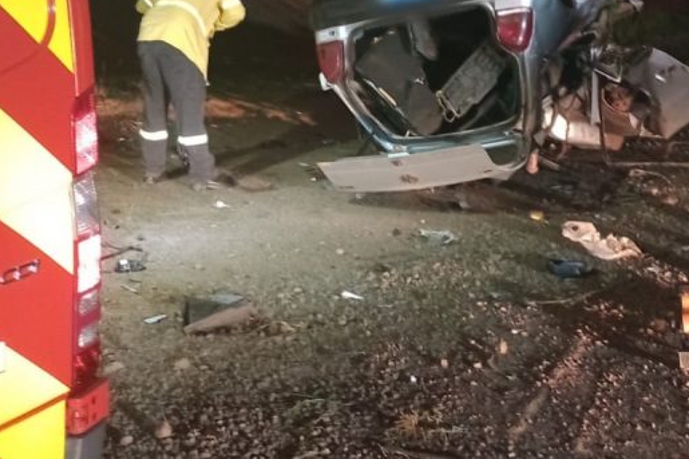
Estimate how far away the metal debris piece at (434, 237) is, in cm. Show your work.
Endpoints: (418, 235), (457, 238)
Physical span: about 22.0 cm
Span in the image = sqrt((457 - 418)^2 + (238 - 235)^2) = 39 px
Focal length: about 1010 px
Distance = focal length * physical span / span in the image = 1010 * 22.0 / 39 = 569.7 cm
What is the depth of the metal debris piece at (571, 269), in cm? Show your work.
Endpoints: (547, 265), (594, 270)
Physical span: about 24.1 cm
Span in the image = sqrt((594 - 547)^2 + (270 - 265)^2) = 47 px
Distance = focal length * physical span / span in the image = 1010 * 24.1 / 47 = 517.9 cm
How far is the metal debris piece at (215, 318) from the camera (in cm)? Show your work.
Endpoints: (183, 329), (256, 311)
Physical span: about 33.1 cm
Span in the image = sqrt((256 - 183)^2 + (329 - 311)^2) = 75 px
Distance = focal length * physical span / span in the image = 1010 * 33.1 / 75 = 445.7 cm
